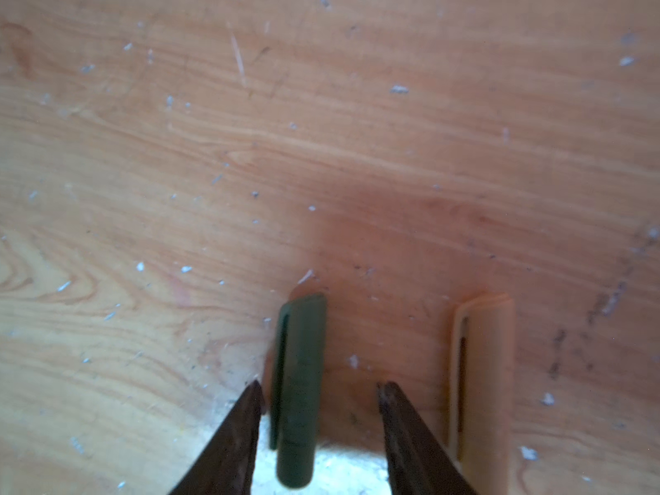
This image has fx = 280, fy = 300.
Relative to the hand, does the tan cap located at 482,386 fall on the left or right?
Right, as far as I can tell.
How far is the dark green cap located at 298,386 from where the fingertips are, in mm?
10 mm away.
